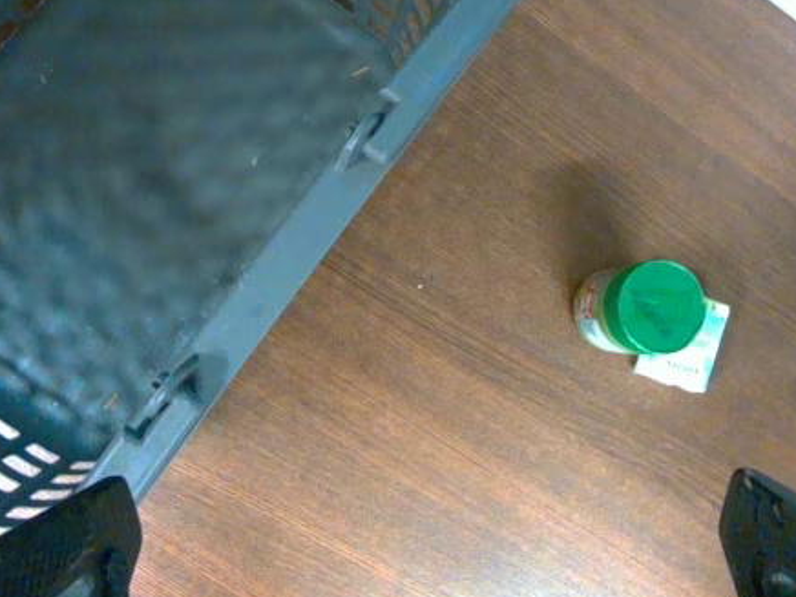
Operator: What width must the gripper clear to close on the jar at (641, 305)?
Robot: ~6 cm
